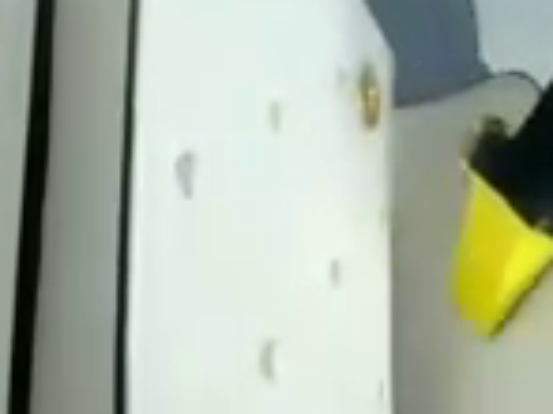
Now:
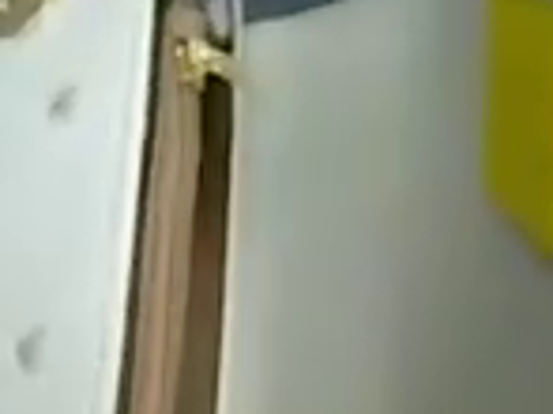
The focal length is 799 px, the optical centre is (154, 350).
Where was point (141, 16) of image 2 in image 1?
moved
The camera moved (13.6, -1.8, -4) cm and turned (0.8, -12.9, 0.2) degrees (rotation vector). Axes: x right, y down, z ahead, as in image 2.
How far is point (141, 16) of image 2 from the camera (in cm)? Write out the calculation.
In image 1: it moved, so can't triangulate
Depth by eye ≈ 12.8 cm
